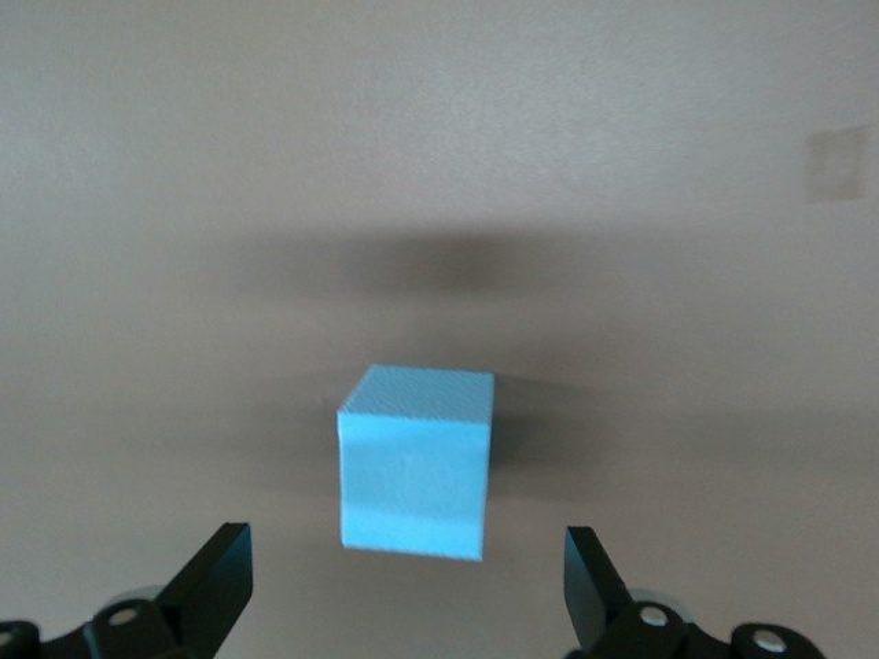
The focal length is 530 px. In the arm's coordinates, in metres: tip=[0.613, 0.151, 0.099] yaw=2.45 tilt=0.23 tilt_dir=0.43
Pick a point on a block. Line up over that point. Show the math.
Block: at (416, 460)
Spot straight below the gripper: (427, 467)
Offset right in the picture ≈ -0.005 m
Offset up in the picture ≈ 0.003 m
Picture right, in the arm's axes = (cos(yaw), sin(yaw)) = (cos(2.45), sin(2.45)) = (-0.770, 0.638)
Picture up, in the arm's axes = (-sin(yaw), cos(yaw)) = (-0.638, -0.770)
Move = offset right × picture right + offset up × picture up = -0.005 × (-0.770, 0.638) + 0.003 × (-0.638, -0.770) = (0.002, -0.005) m
New position = tip + move = (0.613, 0.151) + (0.002, -0.005) = (0.615, 0.146) m
Distance to move = √(0.002² + (-0.005)²) = 0.005 m
Lined up before the move (within 0.02 m)? 0.005 < 0.02, so yes
